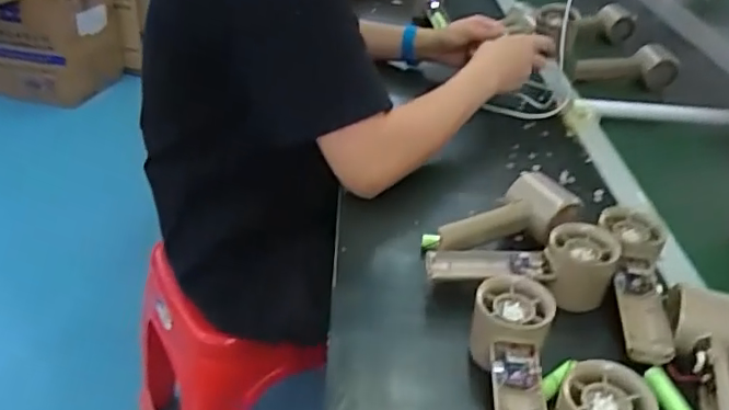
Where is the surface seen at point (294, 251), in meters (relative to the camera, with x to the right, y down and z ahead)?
(-0.084, 0.056, 0.770)

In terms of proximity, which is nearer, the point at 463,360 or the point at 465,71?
the point at 463,360

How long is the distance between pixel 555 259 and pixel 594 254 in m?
0.036

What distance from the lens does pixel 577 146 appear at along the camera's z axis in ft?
2.544

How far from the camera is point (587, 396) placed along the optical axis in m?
0.413

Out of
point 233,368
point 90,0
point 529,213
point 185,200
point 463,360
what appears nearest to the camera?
point 463,360

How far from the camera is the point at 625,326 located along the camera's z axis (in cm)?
49.7

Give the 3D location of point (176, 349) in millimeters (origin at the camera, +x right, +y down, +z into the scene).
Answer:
(-282, 216, 954)

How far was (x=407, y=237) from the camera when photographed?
62.5 centimetres

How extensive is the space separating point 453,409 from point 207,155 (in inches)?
18.02

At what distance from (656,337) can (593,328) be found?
5.7cm

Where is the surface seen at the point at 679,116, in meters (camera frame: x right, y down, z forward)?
(0.425, -0.119, 0.858)

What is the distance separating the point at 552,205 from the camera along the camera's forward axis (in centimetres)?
58.6

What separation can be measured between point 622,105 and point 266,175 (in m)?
0.485

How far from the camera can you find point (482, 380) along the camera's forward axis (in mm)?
476

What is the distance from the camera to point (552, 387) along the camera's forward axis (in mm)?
457

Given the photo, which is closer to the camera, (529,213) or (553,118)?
(529,213)

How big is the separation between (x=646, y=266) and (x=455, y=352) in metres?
0.185

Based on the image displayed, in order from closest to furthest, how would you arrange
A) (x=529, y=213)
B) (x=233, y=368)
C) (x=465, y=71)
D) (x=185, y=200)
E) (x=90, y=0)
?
(x=529, y=213), (x=465, y=71), (x=185, y=200), (x=233, y=368), (x=90, y=0)

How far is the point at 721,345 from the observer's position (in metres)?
0.460

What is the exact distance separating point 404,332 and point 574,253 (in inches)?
6.27

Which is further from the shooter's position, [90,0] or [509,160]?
[90,0]

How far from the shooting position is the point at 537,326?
1.494 ft
